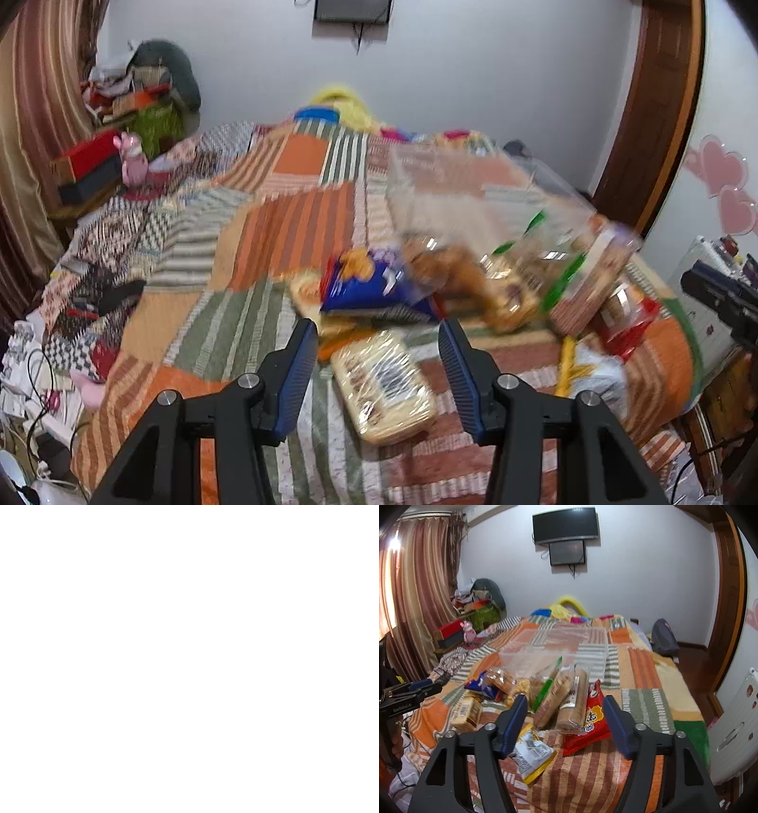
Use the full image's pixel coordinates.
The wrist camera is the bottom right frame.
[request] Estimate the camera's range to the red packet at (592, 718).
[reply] around 19.7 cm
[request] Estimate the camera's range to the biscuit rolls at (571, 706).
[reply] around 19.3 cm
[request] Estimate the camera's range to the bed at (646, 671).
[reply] around 32.0 cm
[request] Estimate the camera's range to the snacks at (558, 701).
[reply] around 19.9 cm
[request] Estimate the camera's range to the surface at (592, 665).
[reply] around 29.6 cm
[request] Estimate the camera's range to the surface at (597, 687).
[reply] around 24.2 cm
